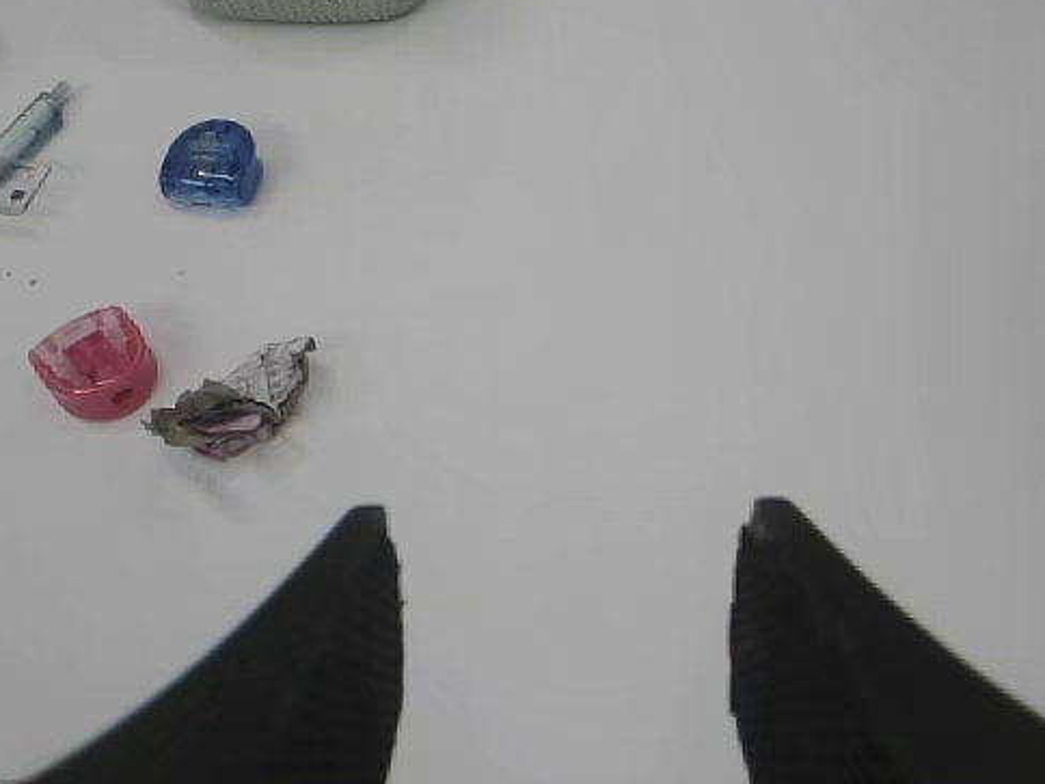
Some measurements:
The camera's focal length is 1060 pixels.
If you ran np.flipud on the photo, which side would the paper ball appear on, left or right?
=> Left
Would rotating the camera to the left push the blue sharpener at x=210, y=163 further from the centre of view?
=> No
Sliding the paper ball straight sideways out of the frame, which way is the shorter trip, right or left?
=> Left
